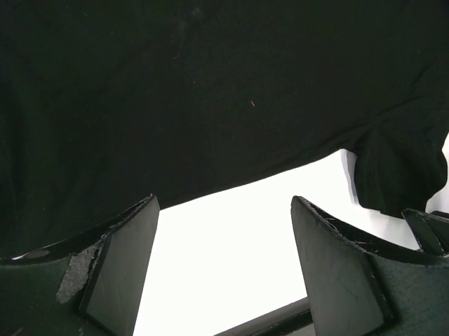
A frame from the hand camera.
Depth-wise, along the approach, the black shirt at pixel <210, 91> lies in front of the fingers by 199 millimetres.
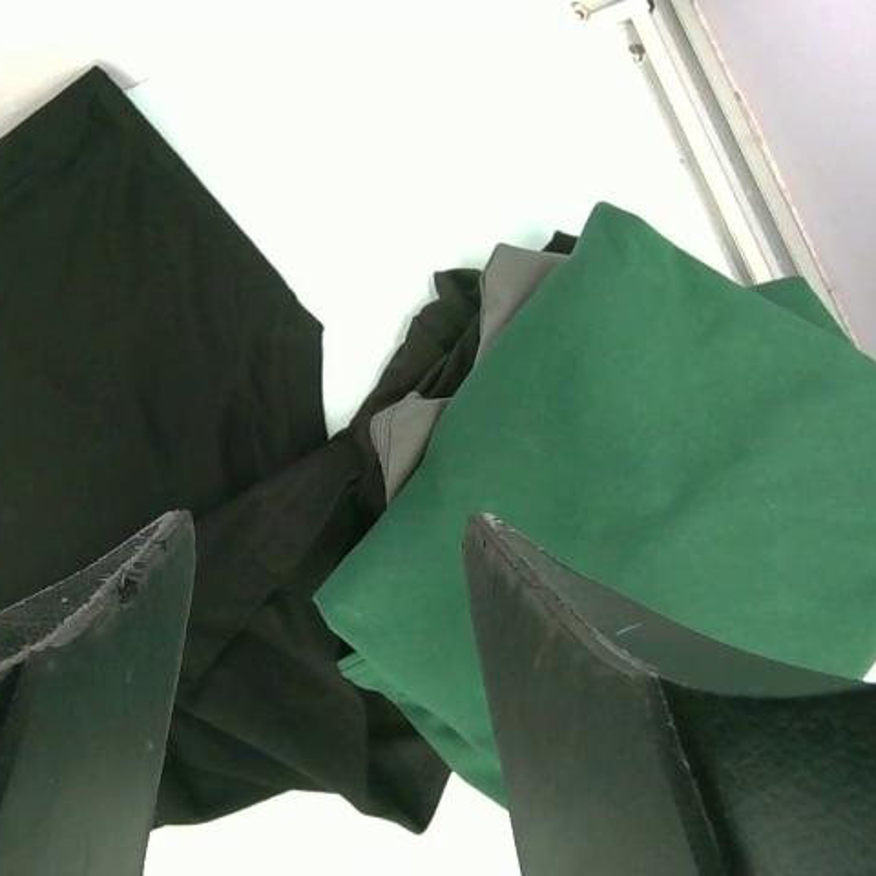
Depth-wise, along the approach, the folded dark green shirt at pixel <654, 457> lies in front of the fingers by 80 millimetres.
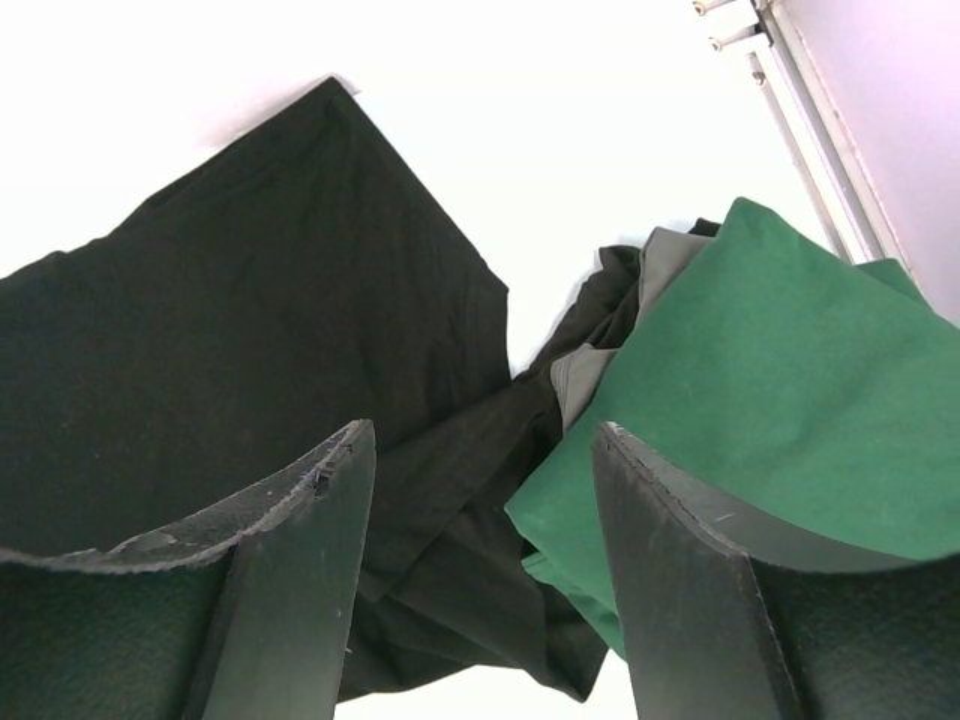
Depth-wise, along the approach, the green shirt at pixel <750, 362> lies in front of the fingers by 94 millimetres.
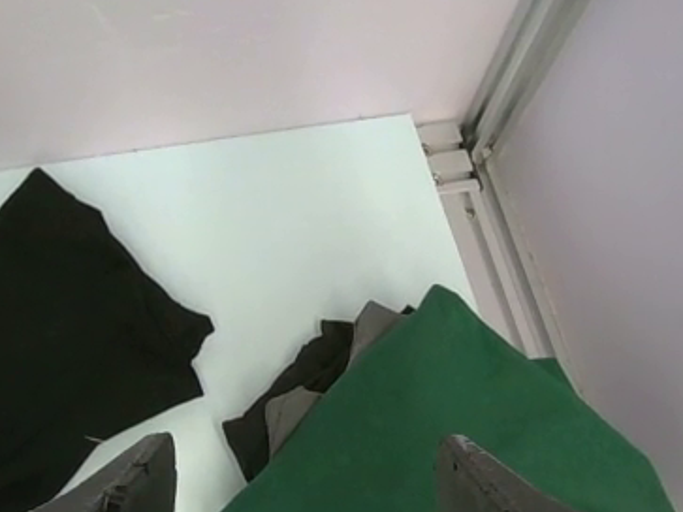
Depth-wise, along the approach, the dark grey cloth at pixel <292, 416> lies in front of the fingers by 175 millimetres.
